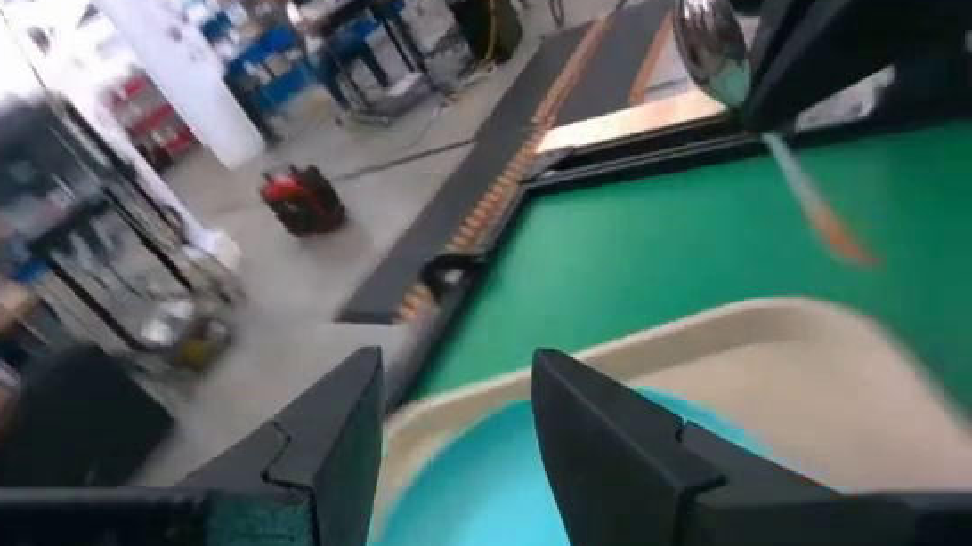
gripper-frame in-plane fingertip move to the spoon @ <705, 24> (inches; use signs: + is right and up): [4.0, 2.7]
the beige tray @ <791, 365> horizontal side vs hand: right
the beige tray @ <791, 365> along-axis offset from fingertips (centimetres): 21.1
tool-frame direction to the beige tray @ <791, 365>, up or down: down
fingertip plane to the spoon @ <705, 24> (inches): 5.5
